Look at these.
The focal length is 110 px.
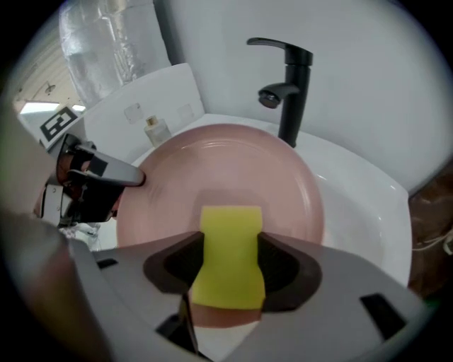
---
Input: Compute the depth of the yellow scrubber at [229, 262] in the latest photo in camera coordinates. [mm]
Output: 83 millimetres
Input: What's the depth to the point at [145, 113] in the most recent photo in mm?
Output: 269 millimetres
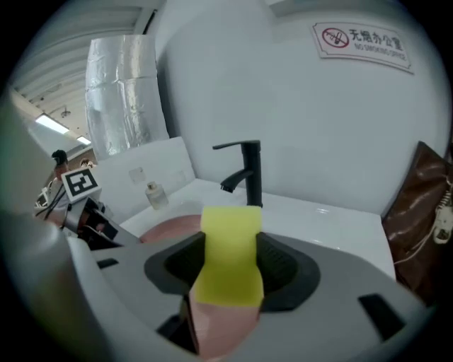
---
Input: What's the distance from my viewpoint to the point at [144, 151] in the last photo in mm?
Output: 364 millimetres
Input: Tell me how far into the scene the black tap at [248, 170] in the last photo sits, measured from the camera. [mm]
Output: 224 millimetres
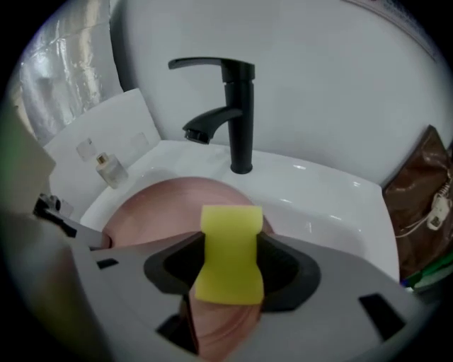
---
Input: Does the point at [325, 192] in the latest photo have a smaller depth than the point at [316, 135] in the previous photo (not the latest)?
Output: yes
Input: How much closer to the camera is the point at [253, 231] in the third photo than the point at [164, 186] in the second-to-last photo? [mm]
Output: 348 millimetres
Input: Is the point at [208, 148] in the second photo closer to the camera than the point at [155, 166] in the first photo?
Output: no
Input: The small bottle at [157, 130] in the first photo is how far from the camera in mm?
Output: 249 millimetres
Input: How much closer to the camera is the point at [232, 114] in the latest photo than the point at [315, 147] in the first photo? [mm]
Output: 81 millimetres
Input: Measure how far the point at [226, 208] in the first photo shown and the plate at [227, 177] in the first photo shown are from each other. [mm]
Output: 49 millimetres
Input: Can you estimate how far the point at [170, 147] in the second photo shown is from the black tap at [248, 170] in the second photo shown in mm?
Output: 403 millimetres
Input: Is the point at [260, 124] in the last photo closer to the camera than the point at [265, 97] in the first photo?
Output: no
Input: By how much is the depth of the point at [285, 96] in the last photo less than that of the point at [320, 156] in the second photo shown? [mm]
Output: 53 millimetres
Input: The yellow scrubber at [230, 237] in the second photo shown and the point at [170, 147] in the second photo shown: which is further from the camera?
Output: the point at [170, 147] in the second photo shown
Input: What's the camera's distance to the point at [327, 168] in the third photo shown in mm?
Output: 188 millimetres
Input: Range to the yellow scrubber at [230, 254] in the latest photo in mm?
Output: 86 millimetres
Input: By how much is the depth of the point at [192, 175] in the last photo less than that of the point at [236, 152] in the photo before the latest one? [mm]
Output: 135 millimetres
